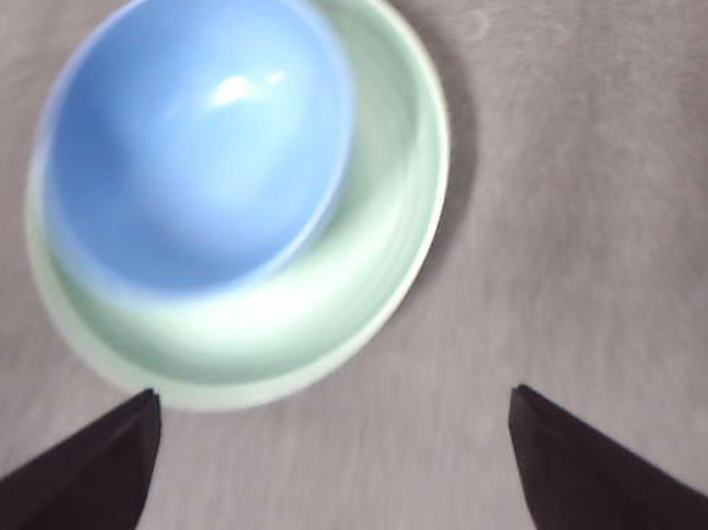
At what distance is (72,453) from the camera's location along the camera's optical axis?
9.5cm

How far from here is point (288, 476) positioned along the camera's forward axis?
0.282 metres

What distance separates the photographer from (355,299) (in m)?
0.281

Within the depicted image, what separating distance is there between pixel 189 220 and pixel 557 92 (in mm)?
180

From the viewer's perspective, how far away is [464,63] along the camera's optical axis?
29.8 cm

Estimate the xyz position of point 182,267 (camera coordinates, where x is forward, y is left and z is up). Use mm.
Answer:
(284, 76, -1)

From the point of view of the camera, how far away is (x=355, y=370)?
0.932ft

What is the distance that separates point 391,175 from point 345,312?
6.6cm

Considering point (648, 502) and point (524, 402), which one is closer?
point (648, 502)

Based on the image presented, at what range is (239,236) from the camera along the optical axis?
1.002 ft

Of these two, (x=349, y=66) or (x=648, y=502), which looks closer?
(x=648, y=502)

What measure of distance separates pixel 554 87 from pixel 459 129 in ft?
0.144

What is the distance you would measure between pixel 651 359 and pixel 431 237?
97 mm

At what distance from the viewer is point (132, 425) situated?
0.348ft

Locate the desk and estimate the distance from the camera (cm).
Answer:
(608,170), 27.4 cm

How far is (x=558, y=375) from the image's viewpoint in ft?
0.865

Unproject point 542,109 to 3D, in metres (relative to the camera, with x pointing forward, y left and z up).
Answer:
(0.285, -0.083, 0.069)

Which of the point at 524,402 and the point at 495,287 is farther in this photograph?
the point at 495,287
